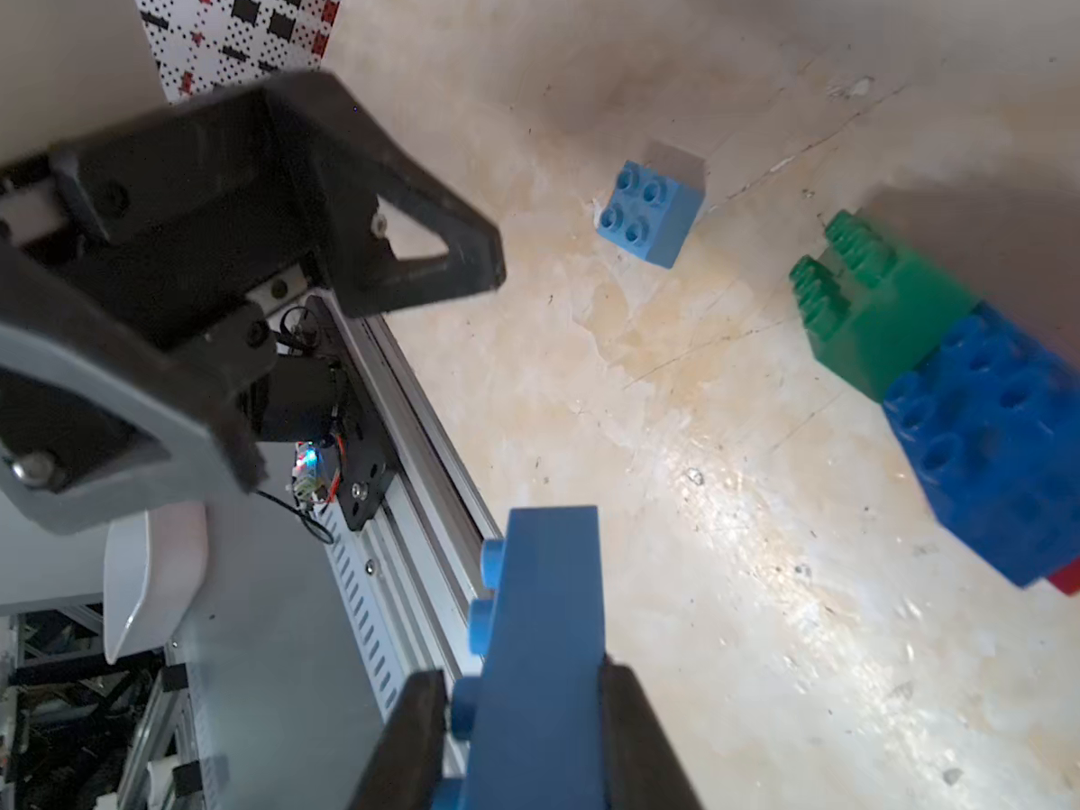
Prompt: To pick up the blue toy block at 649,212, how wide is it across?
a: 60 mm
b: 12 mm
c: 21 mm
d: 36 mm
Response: d: 36 mm

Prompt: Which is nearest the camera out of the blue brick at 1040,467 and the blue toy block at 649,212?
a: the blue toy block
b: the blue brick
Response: b: the blue brick

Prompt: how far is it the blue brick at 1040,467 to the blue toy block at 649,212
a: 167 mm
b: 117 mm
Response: a: 167 mm

